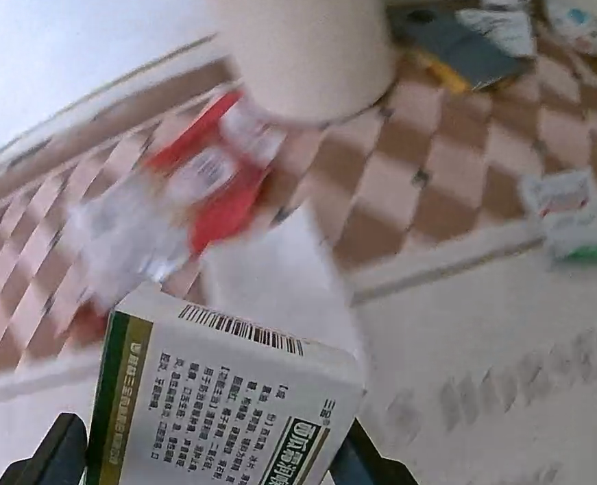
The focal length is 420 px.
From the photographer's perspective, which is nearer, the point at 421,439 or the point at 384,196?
the point at 421,439

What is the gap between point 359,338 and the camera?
0.893ft

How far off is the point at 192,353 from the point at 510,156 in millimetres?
323

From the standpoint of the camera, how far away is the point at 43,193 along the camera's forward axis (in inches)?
17.65

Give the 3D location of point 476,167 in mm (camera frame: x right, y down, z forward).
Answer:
(148, -64, 321)

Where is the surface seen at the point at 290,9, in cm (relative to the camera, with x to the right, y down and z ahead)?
(0.3, -17.0, 27.5)

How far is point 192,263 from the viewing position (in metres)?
0.332

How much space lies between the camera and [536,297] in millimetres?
257

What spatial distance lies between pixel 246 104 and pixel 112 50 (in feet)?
0.586

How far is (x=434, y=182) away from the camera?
324 mm

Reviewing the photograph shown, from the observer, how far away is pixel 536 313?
252 millimetres

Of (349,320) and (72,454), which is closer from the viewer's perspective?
(72,454)

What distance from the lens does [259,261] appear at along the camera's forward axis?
32.0 cm

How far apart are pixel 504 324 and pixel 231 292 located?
199 millimetres

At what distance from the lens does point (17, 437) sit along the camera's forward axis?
281 mm

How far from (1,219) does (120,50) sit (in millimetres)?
270

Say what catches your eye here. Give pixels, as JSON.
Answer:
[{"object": "bowl", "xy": [581, 13]}]

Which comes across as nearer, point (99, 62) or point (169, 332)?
point (169, 332)
